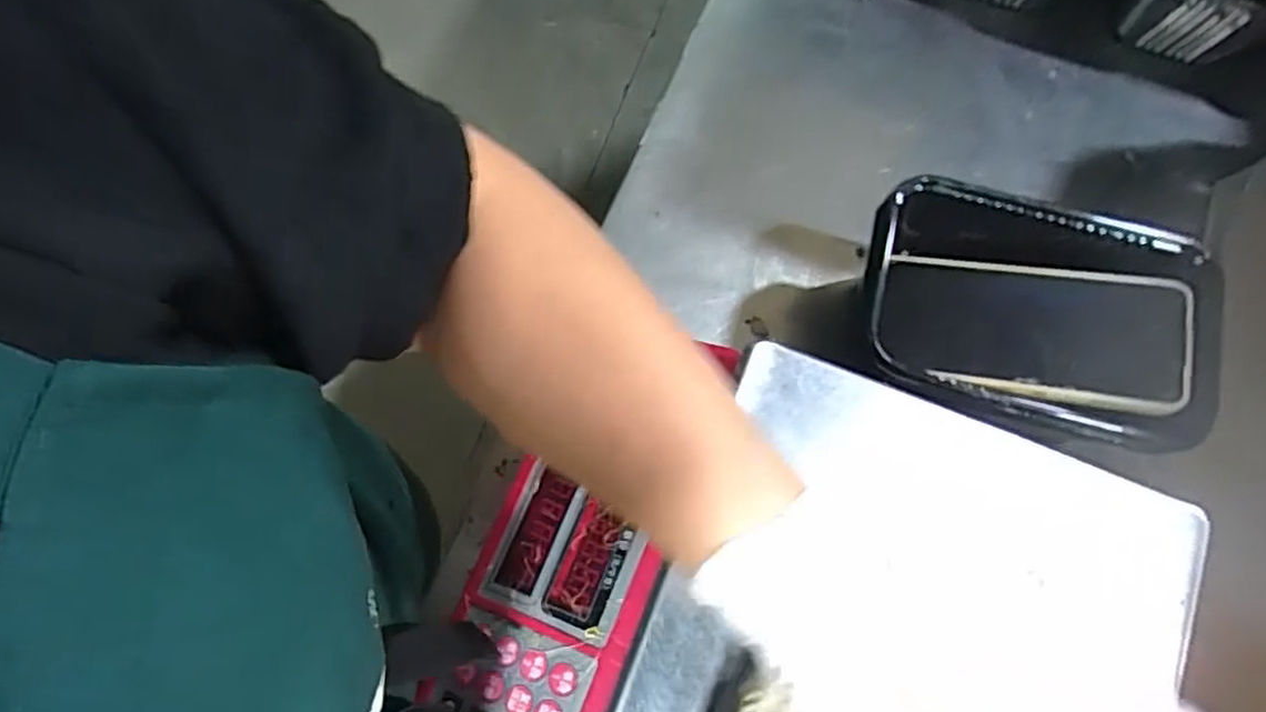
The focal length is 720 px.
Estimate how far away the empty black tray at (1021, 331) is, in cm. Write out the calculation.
Edges: (863, 278), (1221, 360)
Real size ≈ 21.5 cm
Size in the image = √((1221 - 863)² + (360 - 278)²) = 367 px
Distance = focal length × real size / size in the image = 720 × 21.5 / 367 = 42.2 cm
